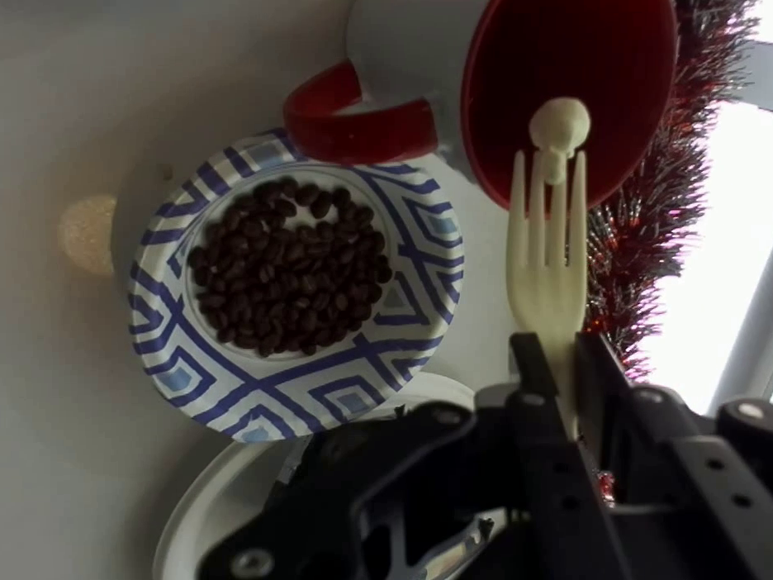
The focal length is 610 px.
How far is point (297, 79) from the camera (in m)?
0.255
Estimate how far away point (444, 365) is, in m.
0.376
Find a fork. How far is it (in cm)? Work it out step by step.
Position in the image: (543, 263)
Edges: (508, 295), (586, 295)
Apparent size = 586 − 508 = 78 px
Physical size ≈ 2.2 cm
Depth = focal length × physical size / apparent size = 610 × 2.2 / 78 = 17.2 cm
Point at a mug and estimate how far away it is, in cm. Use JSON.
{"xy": [448, 75], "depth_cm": 17.8}
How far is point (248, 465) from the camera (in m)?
0.311
